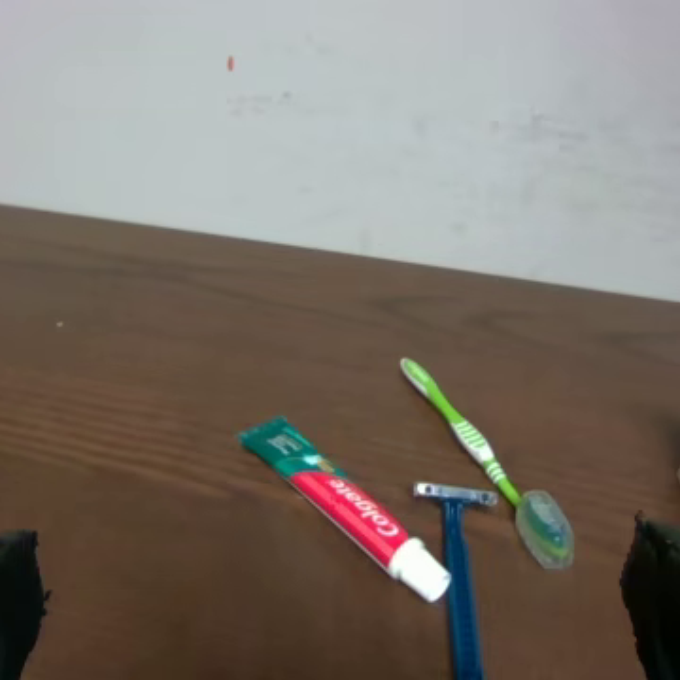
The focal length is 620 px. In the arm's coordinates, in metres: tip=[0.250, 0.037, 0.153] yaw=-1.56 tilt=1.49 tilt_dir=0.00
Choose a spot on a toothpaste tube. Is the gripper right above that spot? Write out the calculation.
Toothpaste tube: pixel (272, 441)
Going straight down, the gripper lands: below the image
Gap right in the image ≈ -0.010 m
Gap up in the image ≈ 0.209 m
Image right, in the arm's axes = (cos(yaw), sin(yaw)) = (cos(-1.56), sin(-1.56)) = (0.011, -1.000)
Image up, in the arm's axes = (-sin(yaw), cos(yaw)) = (1.000, 0.011)
Move = gap right × image right + gap up × image up = -0.010 × (0.011, -1.000) + 0.209 × (1.000, 0.011) = (0.209, 0.012) m
Target = tip + move = (0.250, 0.037) + (0.209, 0.012) = (0.459, 0.049) m
Length of the move = √(0.209² + 0.012²) = 0.209 m
Lined up (within 0.02 m)? 0.209 ≥ 0.02, so no
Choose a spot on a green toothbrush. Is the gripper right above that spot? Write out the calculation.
Green toothbrush: pixel (541, 522)
Going straight down, the gripper lands: below the image
Gap right in the image ≈ 0.131 m
Gap up in the image ≈ 0.157 m
Image right, in the arm's axes = (cos(yaw), sin(yaw)) = (cos(-1.56), sin(-1.56)) = (0.011, -1.000)
Image up, in the arm's axes = (-sin(yaw), cos(yaw)) = (1.000, 0.011)
Move = gap right × image right + gap up × image up = 0.131 × (0.011, -1.000) + 0.157 × (1.000, 0.011) = (0.158, -0.129) m
Target = tip + move = (0.250, 0.037) + (0.158, -0.129) = (0.408, -0.092) m
Length of the move = √(0.158² + (-0.129)²) = 0.204 m
Lined up (within 0.02 m)? 0.204 ≥ 0.02, so no
